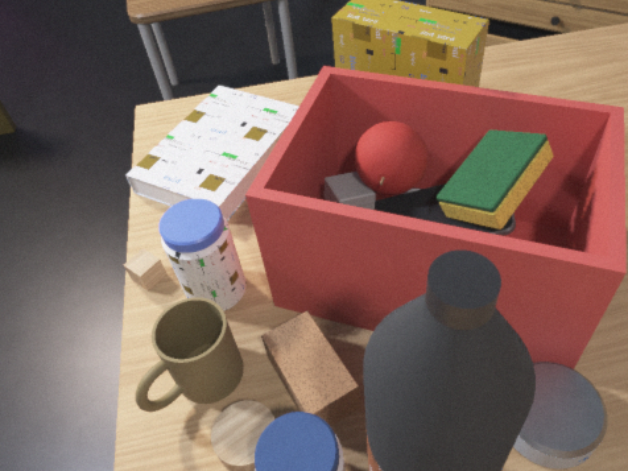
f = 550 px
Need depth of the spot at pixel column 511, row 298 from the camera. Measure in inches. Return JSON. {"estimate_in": 17.8}
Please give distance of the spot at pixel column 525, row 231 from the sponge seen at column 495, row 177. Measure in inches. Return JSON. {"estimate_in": 6.7}
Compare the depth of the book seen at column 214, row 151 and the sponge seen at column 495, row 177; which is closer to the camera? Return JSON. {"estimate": "sponge"}
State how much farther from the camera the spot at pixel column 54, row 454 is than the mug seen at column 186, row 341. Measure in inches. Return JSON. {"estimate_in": 25.3}
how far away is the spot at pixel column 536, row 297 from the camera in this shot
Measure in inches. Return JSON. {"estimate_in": 17.3}
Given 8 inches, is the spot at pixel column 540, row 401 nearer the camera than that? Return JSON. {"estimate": false}
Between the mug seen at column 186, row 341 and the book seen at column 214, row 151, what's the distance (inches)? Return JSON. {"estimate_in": 10.8}
